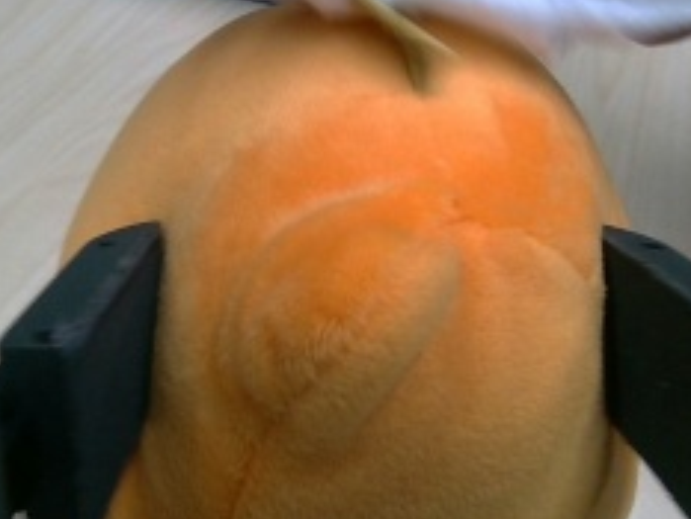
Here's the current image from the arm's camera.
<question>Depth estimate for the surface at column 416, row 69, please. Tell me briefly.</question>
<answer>Roughly 8.2 cm.</answer>
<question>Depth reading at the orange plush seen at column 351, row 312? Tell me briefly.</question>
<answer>Maybe 7.0 cm.</answer>
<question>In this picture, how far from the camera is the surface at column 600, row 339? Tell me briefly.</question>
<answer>About 8.8 cm.</answer>
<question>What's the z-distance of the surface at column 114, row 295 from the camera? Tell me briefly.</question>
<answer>Roughly 7.1 cm from the viewpoint.</answer>
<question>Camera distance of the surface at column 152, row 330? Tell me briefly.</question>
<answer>I'd estimate 8.2 cm.</answer>
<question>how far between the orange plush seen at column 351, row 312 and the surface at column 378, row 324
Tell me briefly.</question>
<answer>They're about 0.3 cm apart.</answer>
